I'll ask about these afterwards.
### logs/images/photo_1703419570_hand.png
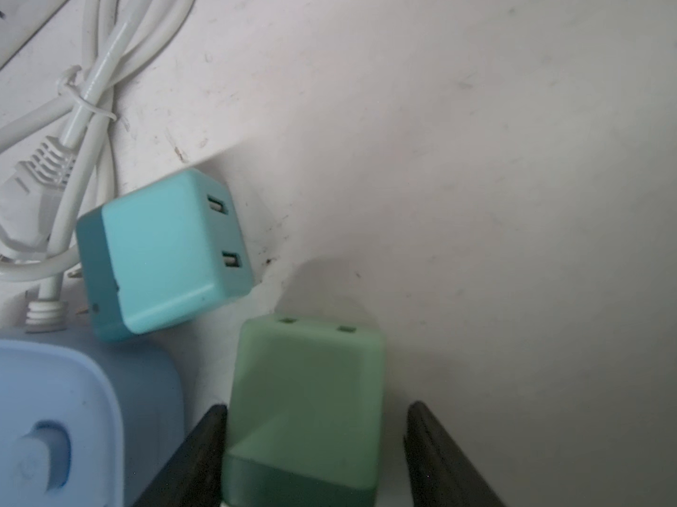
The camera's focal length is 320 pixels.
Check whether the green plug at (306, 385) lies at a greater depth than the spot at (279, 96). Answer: no
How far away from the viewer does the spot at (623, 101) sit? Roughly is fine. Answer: The spot at (623, 101) sits about 10 centimetres away.
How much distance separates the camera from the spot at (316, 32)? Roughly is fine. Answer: Depth: 11 centimetres.
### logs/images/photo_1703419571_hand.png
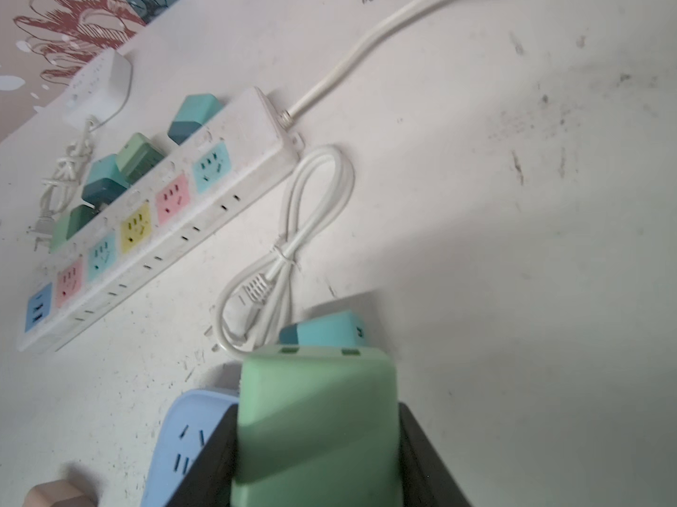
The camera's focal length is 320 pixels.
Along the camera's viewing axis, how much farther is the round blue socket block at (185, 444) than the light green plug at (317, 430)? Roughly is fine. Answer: Around 10 centimetres deeper.
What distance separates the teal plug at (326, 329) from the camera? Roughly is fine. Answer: The camera is 17 centimetres from the teal plug at (326, 329).
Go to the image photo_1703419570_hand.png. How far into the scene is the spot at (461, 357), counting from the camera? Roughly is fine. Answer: The depth is 10 centimetres.
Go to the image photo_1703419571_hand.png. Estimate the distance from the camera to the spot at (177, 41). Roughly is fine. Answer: 40 centimetres, roughly.
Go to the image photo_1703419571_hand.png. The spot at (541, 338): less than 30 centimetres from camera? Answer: yes
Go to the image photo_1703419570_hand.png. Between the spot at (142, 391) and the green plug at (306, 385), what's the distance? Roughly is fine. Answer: Estimated: 6 centimetres.
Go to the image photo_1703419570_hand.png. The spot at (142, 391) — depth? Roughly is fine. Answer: I'd estimate 10 centimetres.
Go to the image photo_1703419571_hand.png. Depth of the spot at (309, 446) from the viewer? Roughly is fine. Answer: Roughly 8 centimetres from the viewpoint.
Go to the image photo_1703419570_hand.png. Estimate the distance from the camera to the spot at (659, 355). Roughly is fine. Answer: It's roughly 9 centimetres from the lens.
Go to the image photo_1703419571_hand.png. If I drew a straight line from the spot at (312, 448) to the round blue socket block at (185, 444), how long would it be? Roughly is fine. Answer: ~14 centimetres
